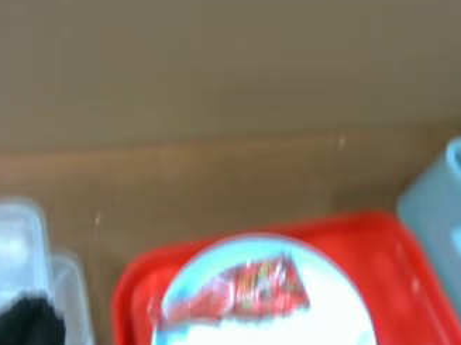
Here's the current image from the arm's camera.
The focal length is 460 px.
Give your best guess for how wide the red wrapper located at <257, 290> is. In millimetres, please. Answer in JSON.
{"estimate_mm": 42}
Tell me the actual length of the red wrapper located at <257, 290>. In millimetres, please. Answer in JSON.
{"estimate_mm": 115}
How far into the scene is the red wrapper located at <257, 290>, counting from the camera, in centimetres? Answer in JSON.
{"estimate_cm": 40.6}
